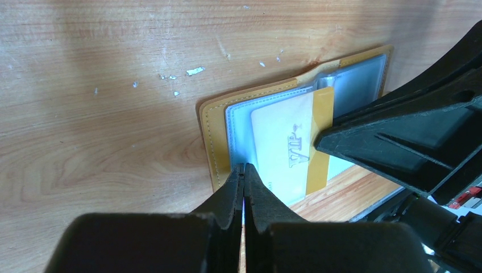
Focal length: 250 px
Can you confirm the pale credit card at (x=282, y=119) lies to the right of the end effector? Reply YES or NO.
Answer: YES
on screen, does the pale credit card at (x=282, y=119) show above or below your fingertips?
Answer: above
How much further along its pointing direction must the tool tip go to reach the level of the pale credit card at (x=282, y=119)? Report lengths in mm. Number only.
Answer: 19
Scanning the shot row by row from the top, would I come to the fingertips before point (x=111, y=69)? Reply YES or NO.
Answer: NO
